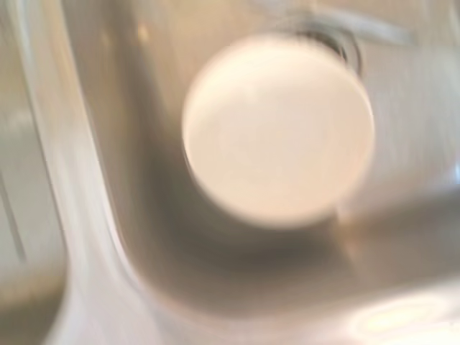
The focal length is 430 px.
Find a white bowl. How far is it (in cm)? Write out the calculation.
Position in the image: (278, 121)
Edge pixels: (182, 131), (374, 131)
Span in the image = 374 - 182 = 192 px
True span ≈ 15.8 cm
Distance from the camera = focal length × true span / span in the image = 430 × 15.8 / 192 = 35.4 cm
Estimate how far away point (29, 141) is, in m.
0.438
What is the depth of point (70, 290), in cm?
26.3
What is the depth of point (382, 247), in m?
0.420
